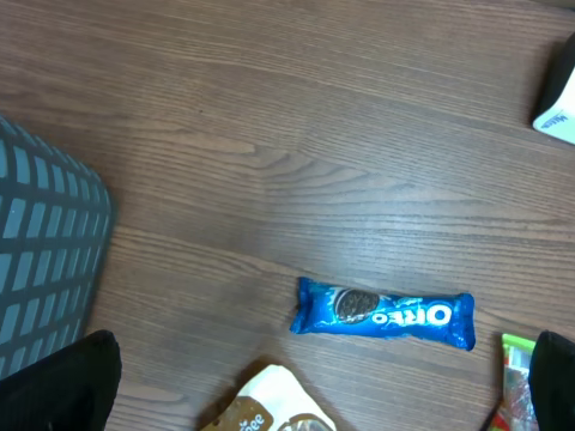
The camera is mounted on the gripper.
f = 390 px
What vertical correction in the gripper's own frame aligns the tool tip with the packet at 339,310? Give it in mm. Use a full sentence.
The up/down offset of the packet at 339,310 from the tool axis, in the end effector's frame, is 188 mm down.
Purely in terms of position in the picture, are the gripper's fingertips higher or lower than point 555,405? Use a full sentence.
The gripper's fingertips are higher in the picture.
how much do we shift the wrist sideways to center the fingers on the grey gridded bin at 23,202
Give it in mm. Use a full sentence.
The sideways correction needed to align the end effector with the grey gridded bin at 23,202 is 184 mm left.
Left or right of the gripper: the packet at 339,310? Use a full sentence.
In this image, the packet at 339,310 sits on the gripper's right.
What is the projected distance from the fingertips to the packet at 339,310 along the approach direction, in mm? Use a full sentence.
In the pointing direction, the distance still to close between the jaws and the packet at 339,310 is 243 mm.
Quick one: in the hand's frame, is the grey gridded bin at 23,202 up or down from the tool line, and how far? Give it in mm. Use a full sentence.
For the arm to point straight at the grey gridded bin at 23,202, its up/down shift in the gripper frame is 26 mm down.
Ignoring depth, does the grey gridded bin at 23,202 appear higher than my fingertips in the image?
Yes.
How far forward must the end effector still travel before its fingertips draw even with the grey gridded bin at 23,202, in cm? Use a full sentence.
To be level with the grey gridded bin at 23,202, the gripper must still advance 14.7 cm.
